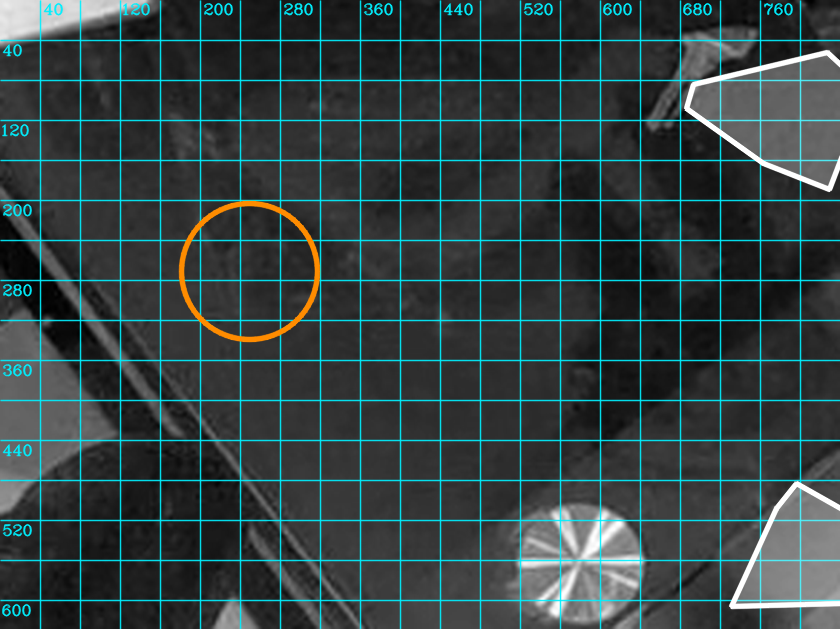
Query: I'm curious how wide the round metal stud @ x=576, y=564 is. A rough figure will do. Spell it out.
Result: three centimetres
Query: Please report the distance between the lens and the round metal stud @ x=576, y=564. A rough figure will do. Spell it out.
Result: twenty-seven centimetres
